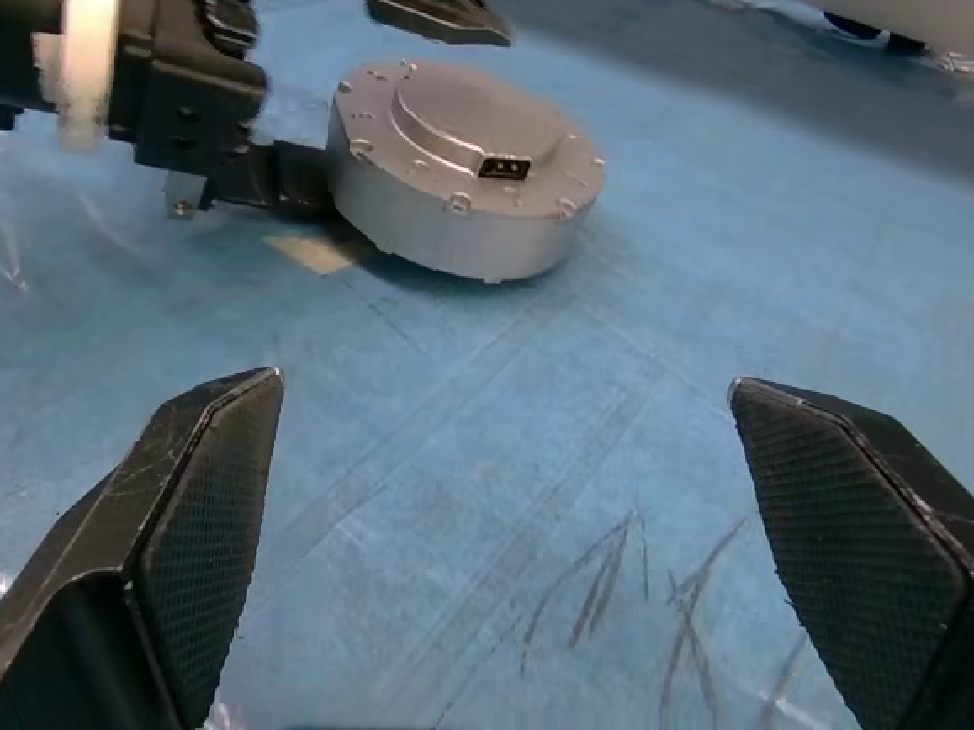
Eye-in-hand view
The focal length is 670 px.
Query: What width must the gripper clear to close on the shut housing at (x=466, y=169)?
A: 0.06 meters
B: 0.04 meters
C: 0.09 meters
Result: C
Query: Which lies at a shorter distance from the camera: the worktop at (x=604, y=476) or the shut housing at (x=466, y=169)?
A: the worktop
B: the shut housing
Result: A
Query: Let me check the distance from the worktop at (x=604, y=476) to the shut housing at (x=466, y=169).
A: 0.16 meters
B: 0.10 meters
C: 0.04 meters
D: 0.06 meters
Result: B
